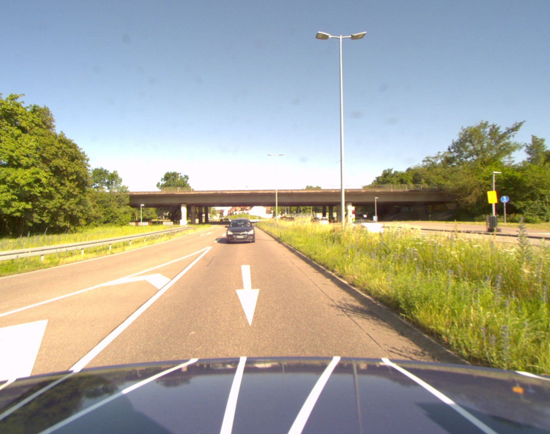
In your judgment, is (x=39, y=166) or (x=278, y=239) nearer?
(x=278, y=239)

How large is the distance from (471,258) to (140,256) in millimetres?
12249

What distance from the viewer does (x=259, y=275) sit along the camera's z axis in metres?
7.96

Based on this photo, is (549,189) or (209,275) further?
(549,189)

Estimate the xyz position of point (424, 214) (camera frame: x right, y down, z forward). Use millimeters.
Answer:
(34392, -465, 69684)

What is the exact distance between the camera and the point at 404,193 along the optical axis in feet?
190

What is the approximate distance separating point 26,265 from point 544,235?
2930 centimetres

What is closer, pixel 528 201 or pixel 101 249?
pixel 101 249

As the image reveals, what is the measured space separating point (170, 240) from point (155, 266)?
37.1 ft

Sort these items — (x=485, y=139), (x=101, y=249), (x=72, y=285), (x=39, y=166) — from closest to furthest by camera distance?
1. (x=72, y=285)
2. (x=101, y=249)
3. (x=39, y=166)
4. (x=485, y=139)

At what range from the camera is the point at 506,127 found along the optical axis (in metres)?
48.5

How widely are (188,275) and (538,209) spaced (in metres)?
53.4

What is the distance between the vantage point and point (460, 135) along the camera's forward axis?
5295 centimetres

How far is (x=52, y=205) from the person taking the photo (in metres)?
18.6

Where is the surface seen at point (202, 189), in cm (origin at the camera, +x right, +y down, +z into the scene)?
(-1489, -542, 5399)

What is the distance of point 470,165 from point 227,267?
50320 millimetres

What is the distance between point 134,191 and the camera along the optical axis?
53860 mm

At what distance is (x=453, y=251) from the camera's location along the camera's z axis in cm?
590

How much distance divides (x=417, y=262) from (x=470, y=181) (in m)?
50.2

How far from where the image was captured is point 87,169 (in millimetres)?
20342

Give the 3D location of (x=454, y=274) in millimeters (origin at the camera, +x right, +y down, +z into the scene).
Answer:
(3241, 1071, 5520)

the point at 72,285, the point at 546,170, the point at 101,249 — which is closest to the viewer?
the point at 72,285

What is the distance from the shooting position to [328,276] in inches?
284
